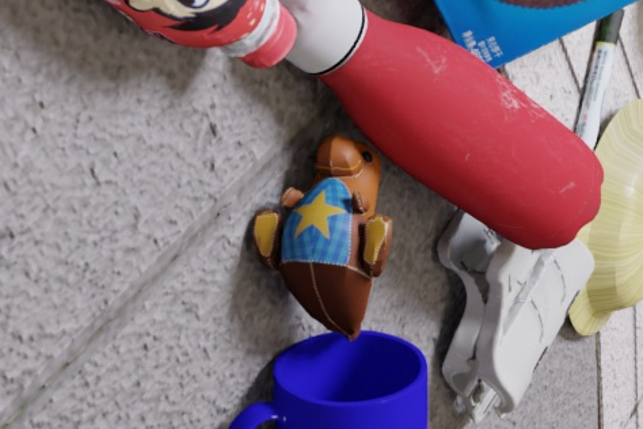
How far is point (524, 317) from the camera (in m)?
0.753
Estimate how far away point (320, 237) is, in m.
0.609
